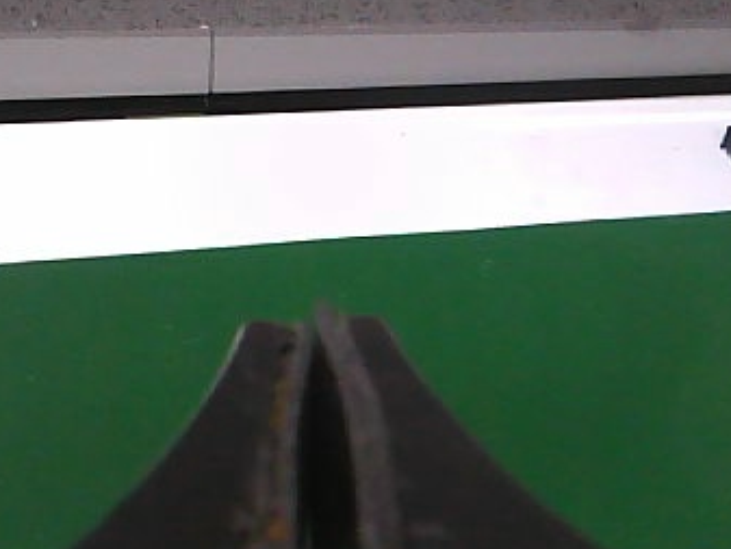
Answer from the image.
Query: distance from camera to the spot at (x=415, y=404)? A rough figure will do.
Result: 4 in
Query: distance from camera to the spot at (x=157, y=241)? A rough figure will do.
Result: 20 in
Query: distance from camera to the spot at (x=515, y=246)? A rough figure will do.
Result: 17 in
Query: distance from camera to the spot at (x=513, y=495)? A rough figure will do.
Result: 3 in
Query: distance from camera to the spot at (x=619, y=380)? A rough figure will do.
Result: 15 in
Query: distance from camera to the spot at (x=434, y=246)? A rough figure will do.
Result: 17 in
Query: Along the viewing direction, how far away is the spot at (x=48, y=467)? A rough figure will do.
Result: 13 in
